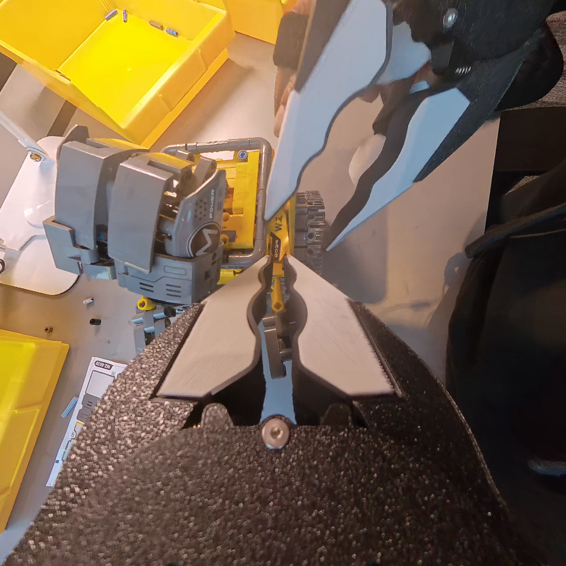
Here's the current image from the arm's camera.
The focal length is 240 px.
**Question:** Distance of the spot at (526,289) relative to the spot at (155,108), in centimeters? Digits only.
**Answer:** 41.1

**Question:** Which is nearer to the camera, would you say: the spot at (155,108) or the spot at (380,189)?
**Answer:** spot at (380,189)

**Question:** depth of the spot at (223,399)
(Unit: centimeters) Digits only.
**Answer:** 6.4

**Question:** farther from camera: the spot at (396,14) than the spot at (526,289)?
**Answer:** no

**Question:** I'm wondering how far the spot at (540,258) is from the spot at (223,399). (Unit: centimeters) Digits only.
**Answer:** 21.9

